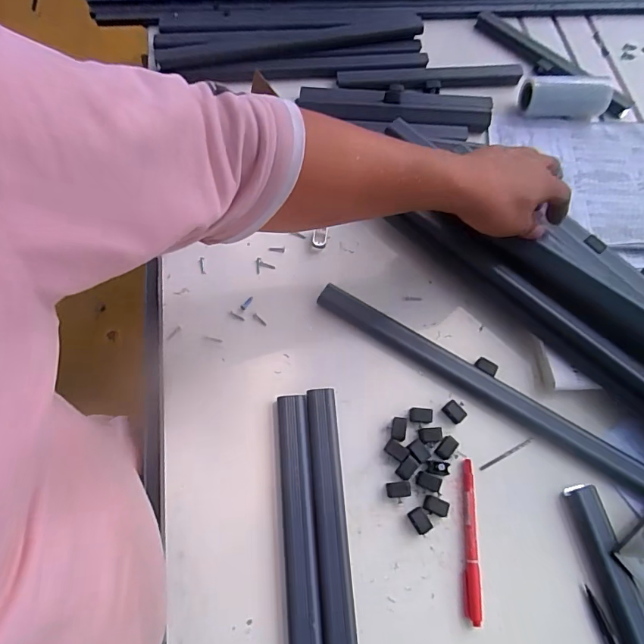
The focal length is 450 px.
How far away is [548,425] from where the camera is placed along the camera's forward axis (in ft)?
1.493

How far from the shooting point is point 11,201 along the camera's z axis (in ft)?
0.672

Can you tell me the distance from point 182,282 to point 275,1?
47.4 cm

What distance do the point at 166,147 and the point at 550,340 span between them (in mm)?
418

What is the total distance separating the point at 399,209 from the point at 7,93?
0.283 meters

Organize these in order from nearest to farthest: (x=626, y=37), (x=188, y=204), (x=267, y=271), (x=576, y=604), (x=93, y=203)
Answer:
1. (x=93, y=203)
2. (x=188, y=204)
3. (x=576, y=604)
4. (x=267, y=271)
5. (x=626, y=37)

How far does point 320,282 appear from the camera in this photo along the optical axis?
20.73 inches

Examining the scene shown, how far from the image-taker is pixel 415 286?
520mm

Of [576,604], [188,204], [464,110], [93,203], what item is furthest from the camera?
[464,110]

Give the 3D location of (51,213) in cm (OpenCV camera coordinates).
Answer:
(-13.3, -5.3, 22.0)

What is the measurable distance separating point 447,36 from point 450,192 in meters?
0.436

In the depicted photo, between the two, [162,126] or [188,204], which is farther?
[188,204]

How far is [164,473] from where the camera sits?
1.435 ft

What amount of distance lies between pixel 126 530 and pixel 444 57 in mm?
690

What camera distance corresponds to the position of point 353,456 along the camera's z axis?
0.451 metres

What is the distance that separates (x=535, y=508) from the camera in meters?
0.436

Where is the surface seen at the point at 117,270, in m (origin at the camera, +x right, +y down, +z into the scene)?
(-0.125, -0.031, 0.275)

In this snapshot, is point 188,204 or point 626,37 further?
point 626,37

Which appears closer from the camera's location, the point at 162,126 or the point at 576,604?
the point at 162,126

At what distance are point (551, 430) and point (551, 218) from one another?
0.218 meters

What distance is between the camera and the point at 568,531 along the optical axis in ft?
1.404

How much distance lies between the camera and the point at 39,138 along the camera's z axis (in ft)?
0.676

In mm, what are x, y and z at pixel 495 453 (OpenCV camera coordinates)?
(174, 132, 451)
